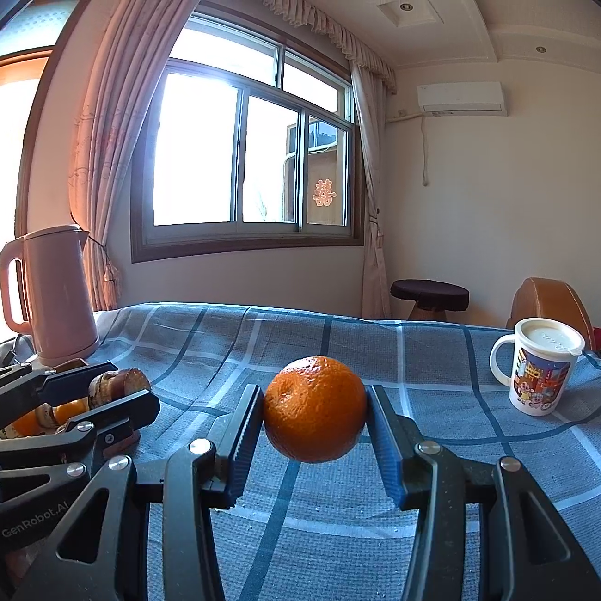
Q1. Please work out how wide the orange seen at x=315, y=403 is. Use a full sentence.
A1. Width-wise, the orange seen at x=315, y=403 comes in at 41 mm.

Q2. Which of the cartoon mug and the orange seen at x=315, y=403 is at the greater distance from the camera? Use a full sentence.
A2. As for the cartoon mug and the orange seen at x=315, y=403, the farther away is the cartoon mug.

